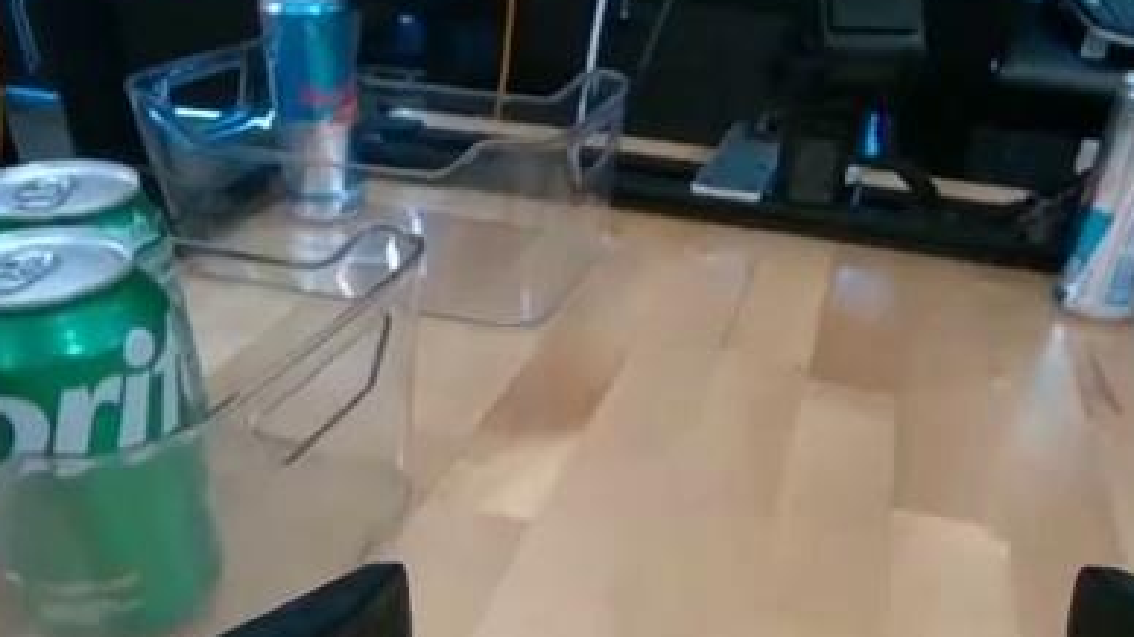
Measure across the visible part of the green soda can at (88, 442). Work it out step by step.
Physical size ≈ 13.0 cm
Edge pixels: (5, 234), (163, 630)
Apparent size = √((163 - 5)² + (630 - 234)²) = 426 px
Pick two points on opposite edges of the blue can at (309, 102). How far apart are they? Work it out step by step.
Physical size ≈ 4.6 cm
Edge pixels: (275, 107), (356, 96)
Apparent size = √((356 - 275)² + (107 - 96)²) = 82 px
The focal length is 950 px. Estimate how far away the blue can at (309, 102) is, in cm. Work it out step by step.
Depth = focal length × physical size / apparent size = 950 × 4.6 / 82 = 53.3 cm
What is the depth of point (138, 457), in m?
0.237
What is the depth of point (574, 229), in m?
0.547
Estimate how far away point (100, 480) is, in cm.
24.9
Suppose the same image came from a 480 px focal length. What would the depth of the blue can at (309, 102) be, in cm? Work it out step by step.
Depth = focal length × physical size / apparent size = 480 × 4.6 / 82 = 26.9 cm
